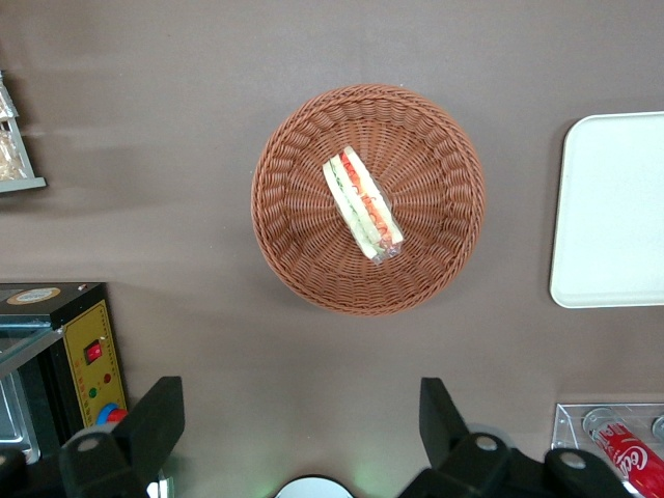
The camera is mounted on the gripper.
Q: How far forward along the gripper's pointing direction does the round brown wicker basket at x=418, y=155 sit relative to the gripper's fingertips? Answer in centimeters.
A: 38.4
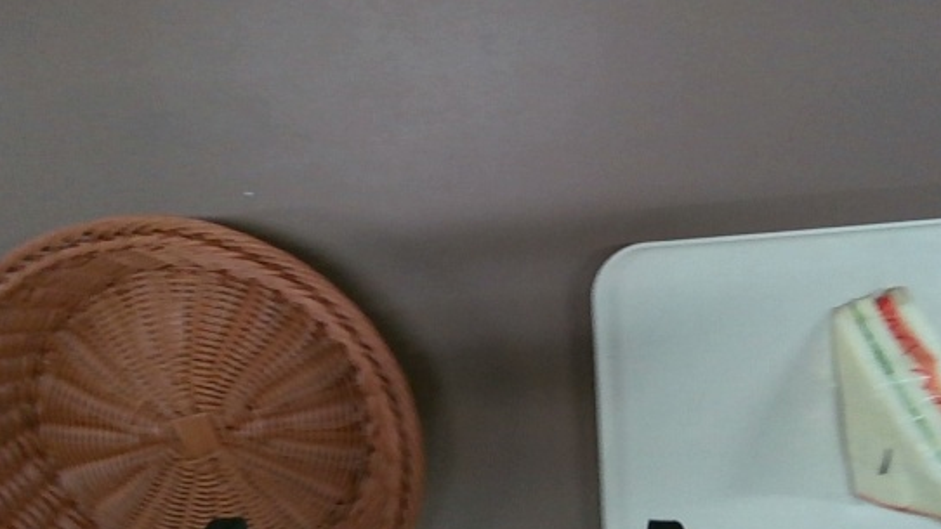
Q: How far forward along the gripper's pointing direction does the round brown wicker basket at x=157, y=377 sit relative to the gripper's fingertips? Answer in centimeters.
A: 26.6
